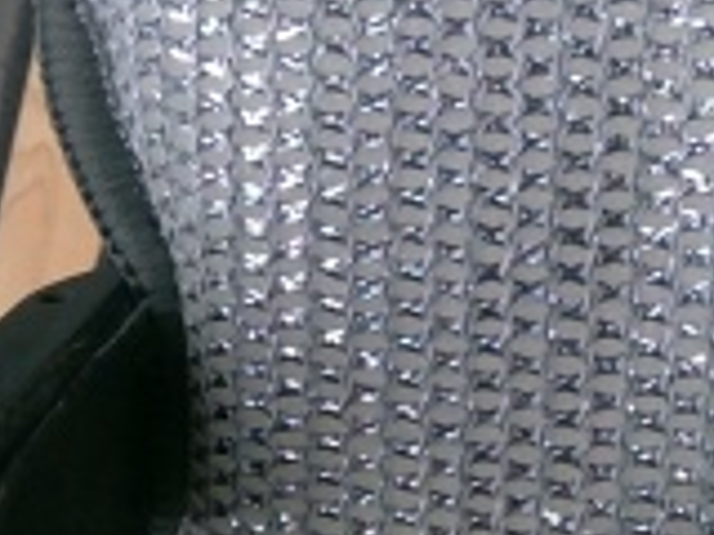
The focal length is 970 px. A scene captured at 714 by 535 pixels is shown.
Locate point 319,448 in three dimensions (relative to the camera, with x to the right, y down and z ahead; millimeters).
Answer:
(-3, 15, 82)

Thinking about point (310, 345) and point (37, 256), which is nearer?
point (310, 345)

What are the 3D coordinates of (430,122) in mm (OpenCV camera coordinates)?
(6, -11, 76)

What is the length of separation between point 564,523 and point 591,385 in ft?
0.040

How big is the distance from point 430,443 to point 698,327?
0.079ft

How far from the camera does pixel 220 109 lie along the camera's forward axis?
7.8cm

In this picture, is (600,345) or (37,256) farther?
(37,256)

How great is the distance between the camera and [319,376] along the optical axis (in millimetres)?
81

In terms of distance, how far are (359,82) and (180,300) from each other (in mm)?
24

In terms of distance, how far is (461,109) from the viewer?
0.076 meters

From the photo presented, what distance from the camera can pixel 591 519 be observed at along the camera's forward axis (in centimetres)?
8.0

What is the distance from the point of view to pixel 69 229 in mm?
332

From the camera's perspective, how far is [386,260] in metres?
0.078

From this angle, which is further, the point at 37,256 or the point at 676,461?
the point at 37,256

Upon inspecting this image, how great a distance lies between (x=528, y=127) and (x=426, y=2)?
0.013m

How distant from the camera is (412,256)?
0.078 meters

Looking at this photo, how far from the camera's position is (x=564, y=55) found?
2.94 inches

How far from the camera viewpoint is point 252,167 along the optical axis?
0.259ft

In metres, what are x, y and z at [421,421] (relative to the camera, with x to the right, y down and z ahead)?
(0.006, 0.013, 0.080)

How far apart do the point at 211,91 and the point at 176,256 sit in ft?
0.046
